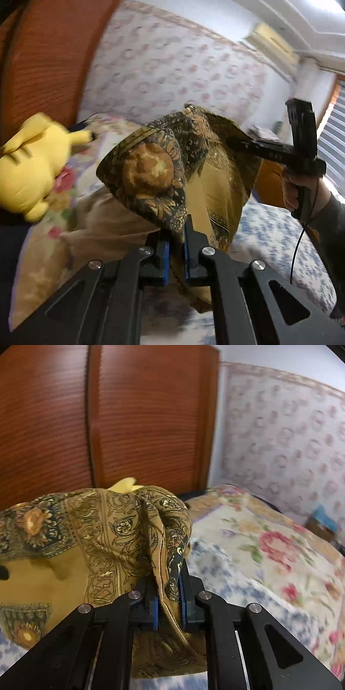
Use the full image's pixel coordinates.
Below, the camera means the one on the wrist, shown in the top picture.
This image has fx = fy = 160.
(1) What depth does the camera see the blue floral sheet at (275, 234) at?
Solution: 14.9 in
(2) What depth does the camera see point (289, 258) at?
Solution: 12.2 in
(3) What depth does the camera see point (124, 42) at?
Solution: 53.6 in
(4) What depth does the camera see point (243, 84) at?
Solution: 70.6 in
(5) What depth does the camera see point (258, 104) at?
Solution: 77.0 in
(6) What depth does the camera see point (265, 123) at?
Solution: 84.2 in
